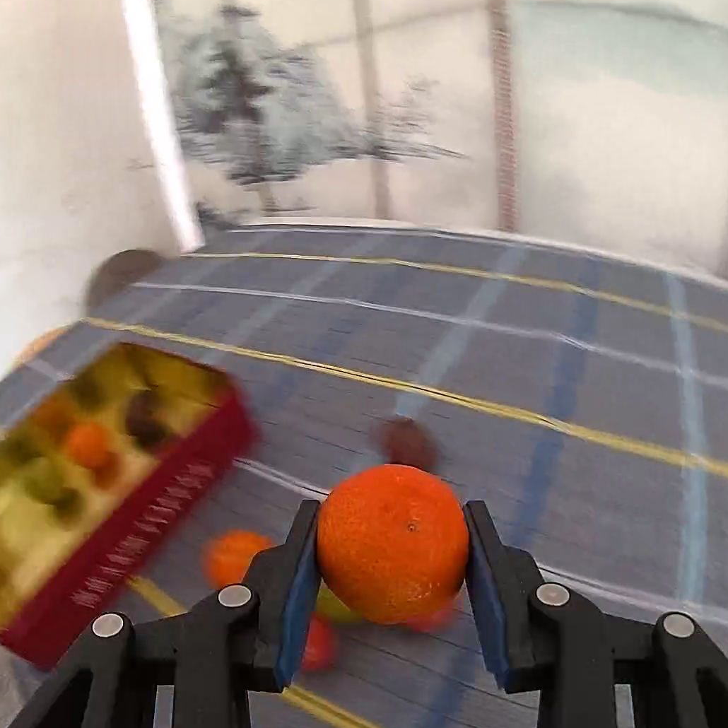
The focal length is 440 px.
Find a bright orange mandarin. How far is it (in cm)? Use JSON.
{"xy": [393, 544], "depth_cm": 9.5}
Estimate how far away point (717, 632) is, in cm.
15.3
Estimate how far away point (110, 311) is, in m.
0.53
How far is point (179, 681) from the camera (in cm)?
5.2
